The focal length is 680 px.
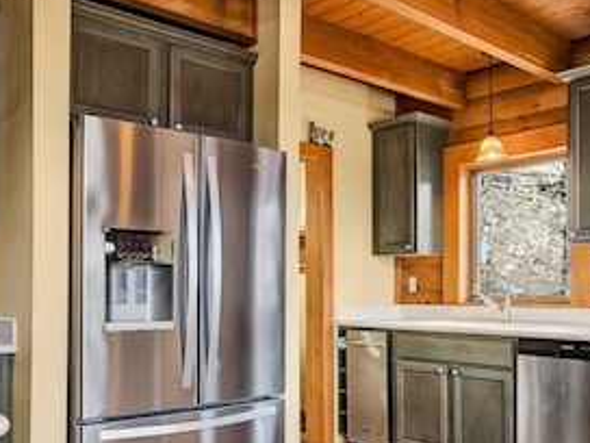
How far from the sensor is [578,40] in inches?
153

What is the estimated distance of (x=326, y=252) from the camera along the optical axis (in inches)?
176

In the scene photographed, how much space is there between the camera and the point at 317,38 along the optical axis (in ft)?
13.0

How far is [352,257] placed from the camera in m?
4.66

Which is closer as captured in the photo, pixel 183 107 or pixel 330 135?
pixel 183 107

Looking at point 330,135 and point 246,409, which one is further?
point 330,135

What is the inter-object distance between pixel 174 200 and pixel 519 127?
8.14 feet

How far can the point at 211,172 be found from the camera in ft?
9.54

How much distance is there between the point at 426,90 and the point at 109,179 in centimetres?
246

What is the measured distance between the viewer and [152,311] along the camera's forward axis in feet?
9.23

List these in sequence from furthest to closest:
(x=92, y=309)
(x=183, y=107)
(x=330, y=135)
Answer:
(x=330, y=135), (x=183, y=107), (x=92, y=309)

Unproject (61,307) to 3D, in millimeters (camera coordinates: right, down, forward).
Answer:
(-841, 327, 2631)

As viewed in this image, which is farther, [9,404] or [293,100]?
[293,100]

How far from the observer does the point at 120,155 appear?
270 centimetres

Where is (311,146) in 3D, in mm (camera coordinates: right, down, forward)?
(125, -472, 4486)

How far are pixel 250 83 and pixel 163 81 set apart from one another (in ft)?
1.48

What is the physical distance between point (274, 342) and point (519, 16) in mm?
2163

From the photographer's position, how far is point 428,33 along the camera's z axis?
4.02 m

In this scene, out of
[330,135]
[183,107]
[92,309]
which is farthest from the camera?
[330,135]

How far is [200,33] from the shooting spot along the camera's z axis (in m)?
3.53

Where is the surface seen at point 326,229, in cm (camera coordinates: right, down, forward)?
(22, 6, 450)

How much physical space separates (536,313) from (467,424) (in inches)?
33.0

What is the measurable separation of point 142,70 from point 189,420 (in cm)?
151
